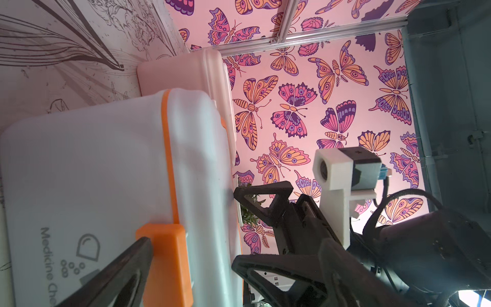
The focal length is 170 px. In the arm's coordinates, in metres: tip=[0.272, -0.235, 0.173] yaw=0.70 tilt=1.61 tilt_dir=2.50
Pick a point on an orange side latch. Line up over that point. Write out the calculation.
Orange side latch: pixel (165, 263)
Spot straight below the gripper: (177, 257)
Error right in the image ≈ 0.002 m
Error up in the image ≈ -0.001 m
Image right, in the arm's axes = (cos(yaw), sin(yaw)) = (cos(0.70), sin(0.70)) = (0.765, 0.644)
Image up, in the arm's axes = (-sin(yaw), cos(yaw)) = (-0.644, 0.765)
Move = error right × image right + error up × image up = 0.002 × (0.765, 0.644) + (-0.001) × (-0.644, 0.765) = (0.002, 0.001) m
Goal = tip + move = (0.272, -0.235) + (0.002, 0.001) = (0.274, -0.234) m
Distance to move = √(0.002² + 0.001²) = 0.002 m
Lined up before the move (within 0.02 m)? 0.002 < 0.02, so yes
